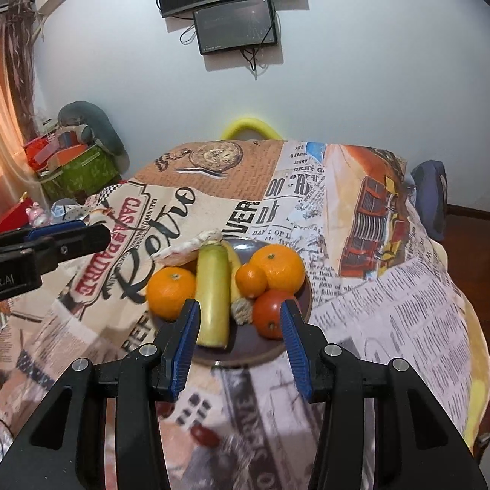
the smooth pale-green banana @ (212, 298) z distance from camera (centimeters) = 22.2
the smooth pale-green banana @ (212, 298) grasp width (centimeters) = 3.6
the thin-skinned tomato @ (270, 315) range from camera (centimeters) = 20.8
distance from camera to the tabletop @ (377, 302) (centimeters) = 23.6
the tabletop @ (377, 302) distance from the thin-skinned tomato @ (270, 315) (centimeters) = 13.8
